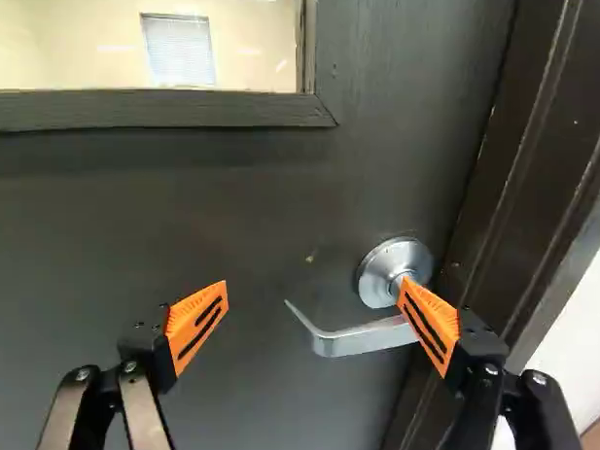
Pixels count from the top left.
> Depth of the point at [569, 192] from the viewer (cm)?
That's 14.9 cm.
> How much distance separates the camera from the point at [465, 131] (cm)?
That's 19.5 cm.
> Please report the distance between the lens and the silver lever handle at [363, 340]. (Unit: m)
Depth: 0.172 m.
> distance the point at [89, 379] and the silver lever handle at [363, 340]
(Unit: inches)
roughly 6.2 in
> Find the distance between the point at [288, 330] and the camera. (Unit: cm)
I'd say 24.2 cm.
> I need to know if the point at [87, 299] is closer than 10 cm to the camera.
No
